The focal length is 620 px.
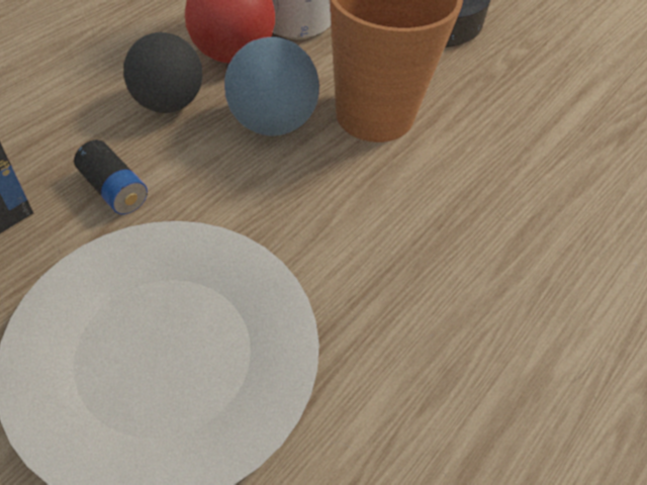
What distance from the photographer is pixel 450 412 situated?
33.2cm

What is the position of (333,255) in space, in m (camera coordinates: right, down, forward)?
(0.006, 0.008, 0.391)

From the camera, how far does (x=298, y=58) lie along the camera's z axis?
411 millimetres

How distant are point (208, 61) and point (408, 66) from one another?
18.7cm

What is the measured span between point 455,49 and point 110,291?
349mm

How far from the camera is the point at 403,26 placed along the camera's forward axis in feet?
1.466

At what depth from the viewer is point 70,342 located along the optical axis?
0.335 metres

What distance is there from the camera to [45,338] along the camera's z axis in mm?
330

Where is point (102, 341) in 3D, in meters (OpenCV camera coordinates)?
(-0.123, 0.055, 0.339)

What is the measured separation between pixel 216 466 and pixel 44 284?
0.146 m

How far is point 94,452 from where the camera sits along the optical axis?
296 millimetres

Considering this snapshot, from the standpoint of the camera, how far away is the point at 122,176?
38.5cm

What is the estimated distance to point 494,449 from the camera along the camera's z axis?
1.057 feet

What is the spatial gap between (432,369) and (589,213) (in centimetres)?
16.7

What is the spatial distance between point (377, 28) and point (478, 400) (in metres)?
0.219

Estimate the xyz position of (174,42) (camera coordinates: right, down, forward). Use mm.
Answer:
(-103, -138, 425)

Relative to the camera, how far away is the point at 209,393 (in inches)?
12.79
